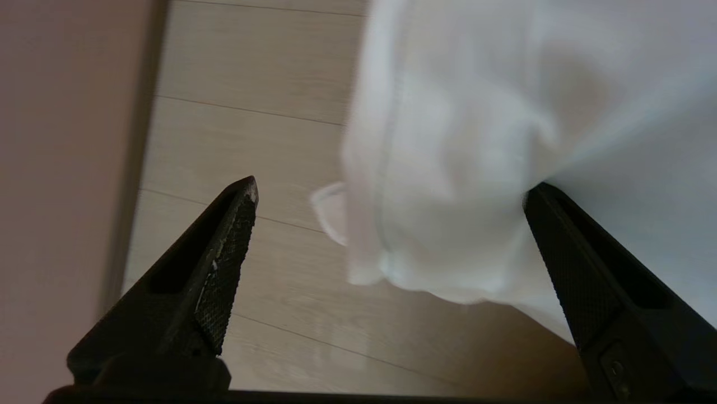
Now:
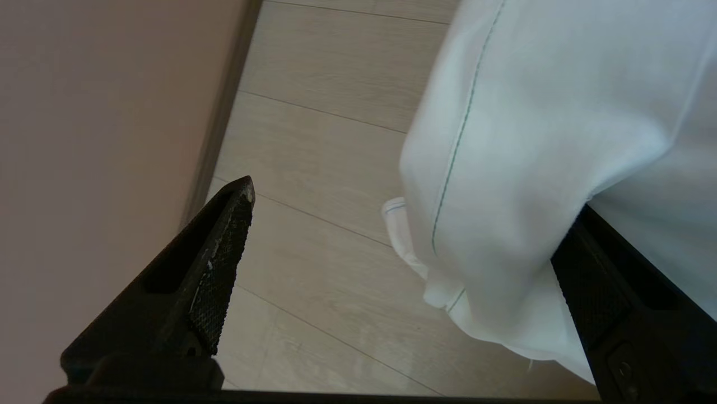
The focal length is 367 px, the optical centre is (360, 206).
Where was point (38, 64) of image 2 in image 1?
out of view
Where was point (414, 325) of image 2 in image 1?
[365, 306]
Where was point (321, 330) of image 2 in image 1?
[276, 327]
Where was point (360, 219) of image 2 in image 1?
[301, 212]
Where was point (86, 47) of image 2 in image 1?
out of view
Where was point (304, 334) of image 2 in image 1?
[260, 334]
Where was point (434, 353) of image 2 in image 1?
[388, 328]
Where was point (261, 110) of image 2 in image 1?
[185, 115]
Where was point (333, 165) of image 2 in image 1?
[267, 162]
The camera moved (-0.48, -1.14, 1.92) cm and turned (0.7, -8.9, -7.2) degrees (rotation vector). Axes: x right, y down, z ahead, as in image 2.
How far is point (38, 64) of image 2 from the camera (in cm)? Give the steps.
Same point in image 1: out of view, so can't triangulate
Depth by eye ≈ 48.7 cm
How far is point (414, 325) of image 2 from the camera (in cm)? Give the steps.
Same point in image 1: (365, 306)
Lens distortion: small
Corrected for the turn = (365, 306) rotated by (-0.7, 8.9, 7.2) degrees = (409, 315)
Parallax in y = 315 - 325 = -10 px
Pixels from centre = 315 - 206 = 109 px
Depth = (focal length × move down - pixels from centre × move ahead) / parallax = (367 × (-1.14) - 109 × 1.92) / (-10) = (-418.38 - 209.28) / (-10) = -627.66 / (-10) = 62.8 cm
